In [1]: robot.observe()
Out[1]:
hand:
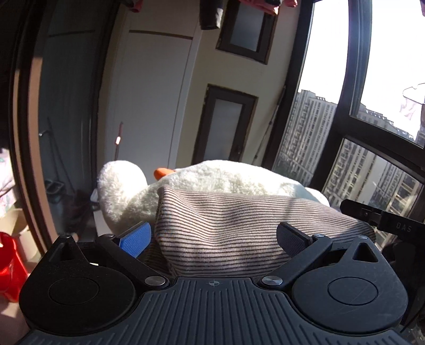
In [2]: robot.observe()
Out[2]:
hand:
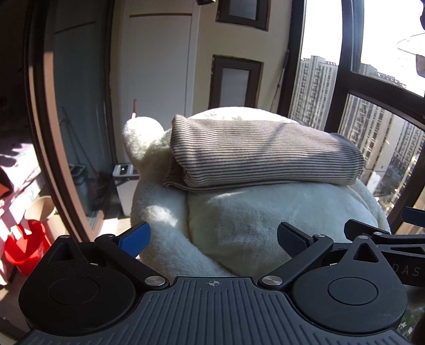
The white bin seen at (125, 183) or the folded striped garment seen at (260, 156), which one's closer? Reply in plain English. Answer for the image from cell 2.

The folded striped garment, by the look of it.

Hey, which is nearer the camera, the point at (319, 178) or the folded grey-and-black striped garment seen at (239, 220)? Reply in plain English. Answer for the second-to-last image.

The folded grey-and-black striped garment seen at (239, 220) is in front.

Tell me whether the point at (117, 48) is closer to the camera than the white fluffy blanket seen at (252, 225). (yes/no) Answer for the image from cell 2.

no

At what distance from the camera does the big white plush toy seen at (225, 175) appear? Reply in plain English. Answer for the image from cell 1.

32.1cm or so.

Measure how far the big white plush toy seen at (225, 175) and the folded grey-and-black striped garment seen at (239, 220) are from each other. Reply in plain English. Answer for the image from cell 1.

Estimated: 12.6cm.

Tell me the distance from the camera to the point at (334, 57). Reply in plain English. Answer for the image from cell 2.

About 100.2cm.

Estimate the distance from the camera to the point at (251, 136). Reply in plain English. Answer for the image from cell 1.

Looks like 171.9cm.

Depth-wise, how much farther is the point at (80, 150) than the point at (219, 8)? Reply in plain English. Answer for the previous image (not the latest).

Close to 55.8cm.

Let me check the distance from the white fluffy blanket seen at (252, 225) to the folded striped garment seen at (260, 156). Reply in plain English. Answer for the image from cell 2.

Just about 9.3cm.

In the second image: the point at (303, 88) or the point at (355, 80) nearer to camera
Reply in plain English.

The point at (355, 80), by the look of it.

